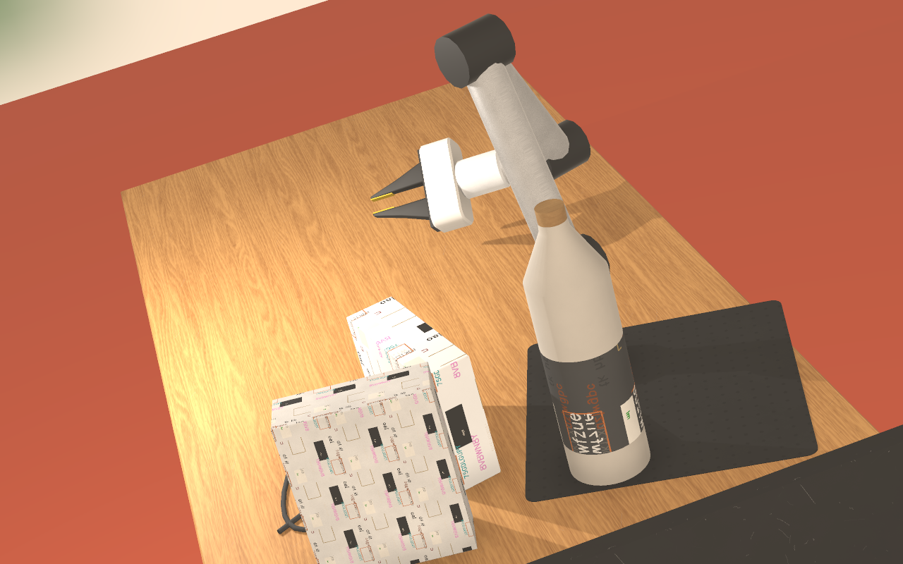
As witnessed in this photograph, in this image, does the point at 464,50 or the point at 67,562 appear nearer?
the point at 464,50

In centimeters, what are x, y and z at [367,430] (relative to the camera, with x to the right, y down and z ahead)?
(-8.3, 14.6, 163.4)

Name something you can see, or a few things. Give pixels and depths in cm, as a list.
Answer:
- box (374, 470): 165.6 cm

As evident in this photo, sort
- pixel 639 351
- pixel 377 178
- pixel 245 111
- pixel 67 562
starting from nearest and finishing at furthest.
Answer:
pixel 639 351, pixel 377 178, pixel 67 562, pixel 245 111

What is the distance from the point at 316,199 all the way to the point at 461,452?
0.888 meters

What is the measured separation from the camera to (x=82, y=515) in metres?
3.477

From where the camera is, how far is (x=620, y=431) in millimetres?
1723

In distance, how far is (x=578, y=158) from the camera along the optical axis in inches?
84.22

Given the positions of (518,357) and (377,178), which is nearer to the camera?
(518,357)

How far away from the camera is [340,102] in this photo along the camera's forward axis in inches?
206.31

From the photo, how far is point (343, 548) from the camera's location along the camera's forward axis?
5.565 ft

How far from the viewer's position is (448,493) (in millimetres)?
1675

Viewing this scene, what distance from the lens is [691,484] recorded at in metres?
1.717

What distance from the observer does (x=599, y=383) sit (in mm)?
1691

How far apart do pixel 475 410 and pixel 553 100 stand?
3.141 metres

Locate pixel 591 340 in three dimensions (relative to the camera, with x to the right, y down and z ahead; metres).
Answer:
(0.140, 0.059, 1.669)

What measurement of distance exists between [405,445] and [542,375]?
0.364m

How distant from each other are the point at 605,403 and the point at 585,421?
3.0cm
